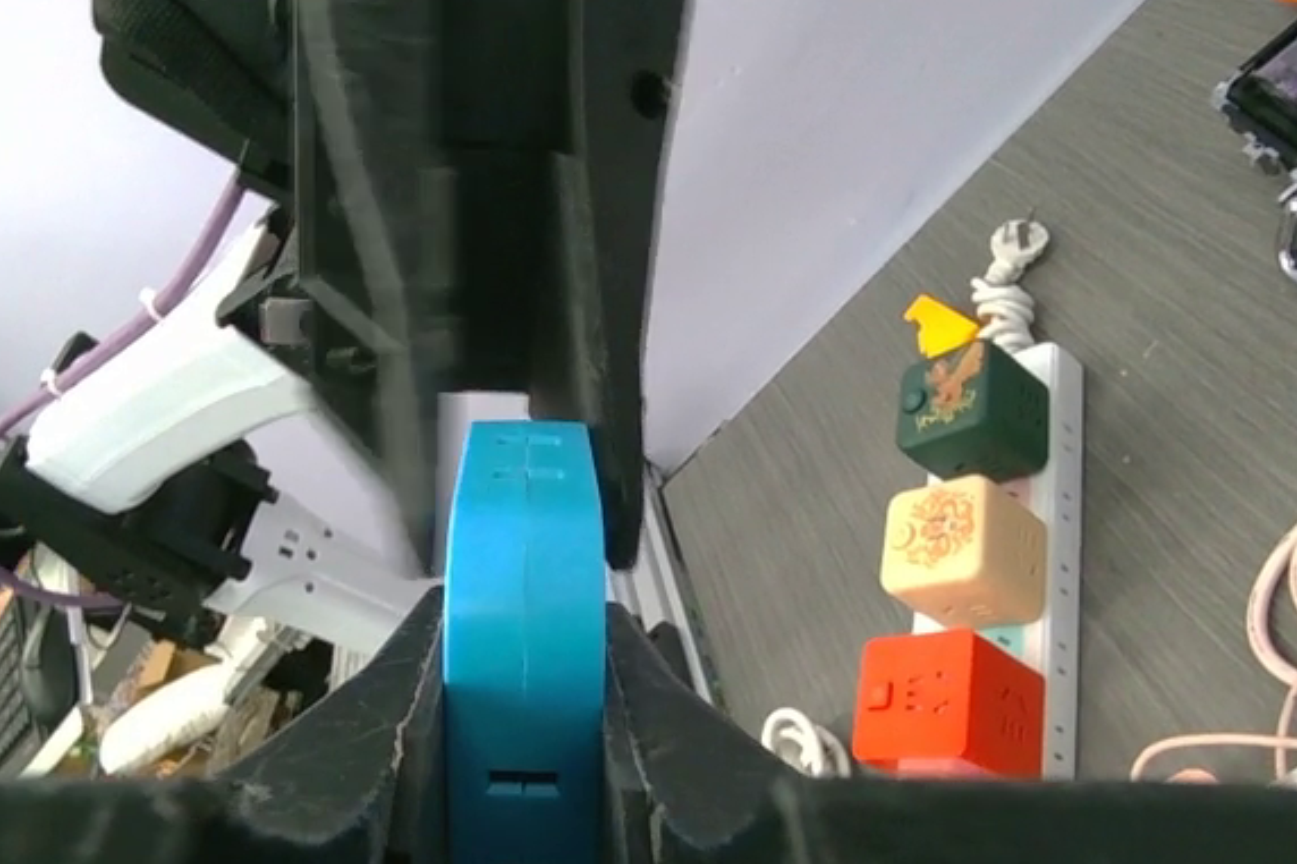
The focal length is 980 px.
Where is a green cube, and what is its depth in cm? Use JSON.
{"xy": [973, 402], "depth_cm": 49.0}
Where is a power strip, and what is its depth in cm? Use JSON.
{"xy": [1041, 640], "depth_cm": 46.8}
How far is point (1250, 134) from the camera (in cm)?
49.1
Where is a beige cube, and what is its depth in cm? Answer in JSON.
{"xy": [962, 570], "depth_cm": 45.3}
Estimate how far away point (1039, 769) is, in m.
0.437
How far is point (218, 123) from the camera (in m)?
0.272
